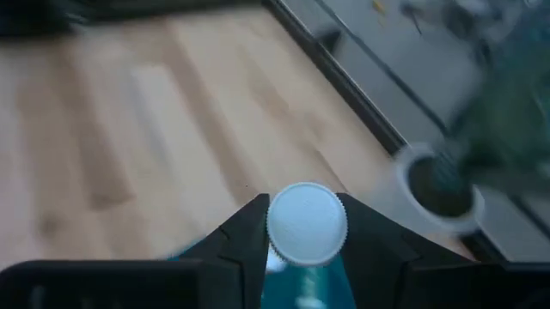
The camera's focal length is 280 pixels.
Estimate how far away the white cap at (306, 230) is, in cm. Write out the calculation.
Real size ≈ 2.6 cm
Endpoints: (306, 183), (306, 266)
Apparent size = 266 - 183 = 83 px
Depth = focal length · real size / apparent size = 280 · 2.6 / 83 = 8.8 cm
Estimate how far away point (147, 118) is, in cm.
34.2
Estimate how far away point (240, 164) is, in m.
0.34
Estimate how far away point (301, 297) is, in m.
0.27
